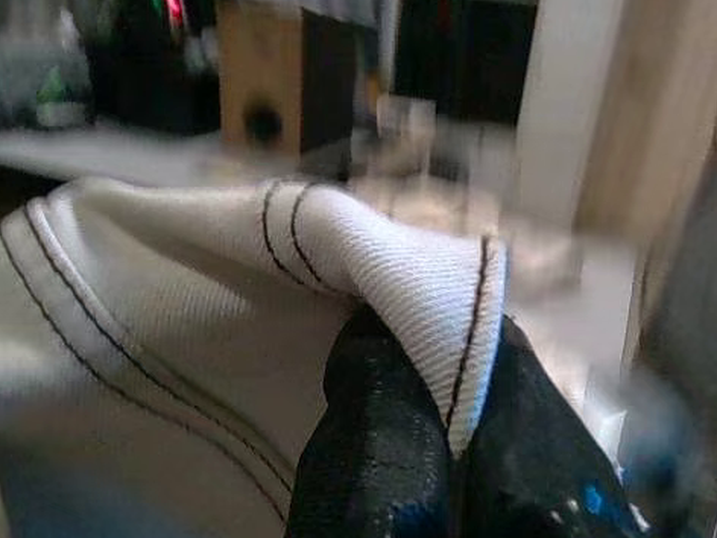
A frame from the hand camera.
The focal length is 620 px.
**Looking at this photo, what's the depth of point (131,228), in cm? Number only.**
10.5

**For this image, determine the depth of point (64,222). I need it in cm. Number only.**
10.8

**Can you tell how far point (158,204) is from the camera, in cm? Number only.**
10.2

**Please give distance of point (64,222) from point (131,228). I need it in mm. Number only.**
13

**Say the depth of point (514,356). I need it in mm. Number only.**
68

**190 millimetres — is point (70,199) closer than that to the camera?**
yep

